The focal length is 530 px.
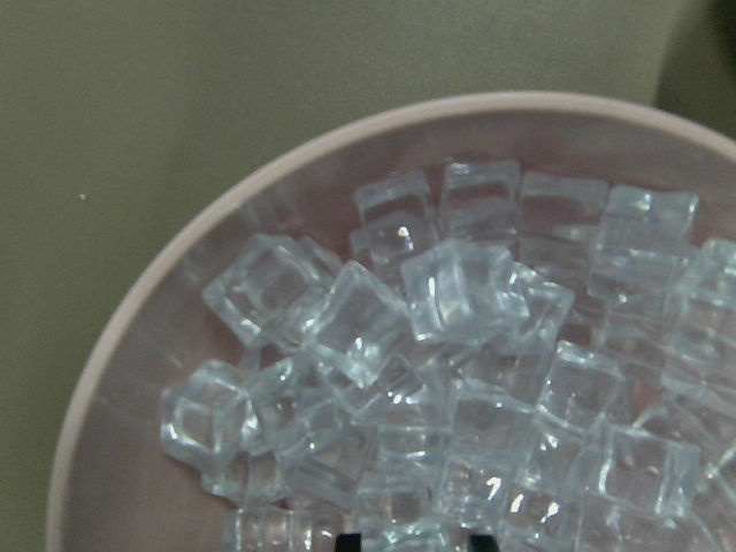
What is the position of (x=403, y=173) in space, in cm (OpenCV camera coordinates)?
(1.2, -3.5, 18.3)

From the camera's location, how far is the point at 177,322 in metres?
0.191

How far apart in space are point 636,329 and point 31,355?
226 mm

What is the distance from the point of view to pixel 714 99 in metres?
0.207

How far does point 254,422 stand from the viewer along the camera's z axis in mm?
178

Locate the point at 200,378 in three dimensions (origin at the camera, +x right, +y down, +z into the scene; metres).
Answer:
(-0.059, 0.036, 0.185)

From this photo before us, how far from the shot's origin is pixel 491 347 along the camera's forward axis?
17.5cm

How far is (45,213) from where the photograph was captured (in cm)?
20.5

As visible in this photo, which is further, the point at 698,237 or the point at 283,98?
the point at 283,98

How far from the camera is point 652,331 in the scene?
6.87 inches

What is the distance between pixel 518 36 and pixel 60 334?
21.2 cm

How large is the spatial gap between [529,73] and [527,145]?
0.042m

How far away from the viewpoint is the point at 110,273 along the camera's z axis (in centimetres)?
20.8

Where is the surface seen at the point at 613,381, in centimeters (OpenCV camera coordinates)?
(8.1, 3.5, 17.6)

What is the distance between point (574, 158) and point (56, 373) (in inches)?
8.34

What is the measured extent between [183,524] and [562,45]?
0.732 ft

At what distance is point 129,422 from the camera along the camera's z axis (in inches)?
7.35

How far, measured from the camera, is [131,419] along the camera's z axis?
187 mm

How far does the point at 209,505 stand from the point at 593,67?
0.708ft

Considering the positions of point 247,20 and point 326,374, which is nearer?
point 326,374

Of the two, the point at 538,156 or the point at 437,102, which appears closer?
the point at 538,156
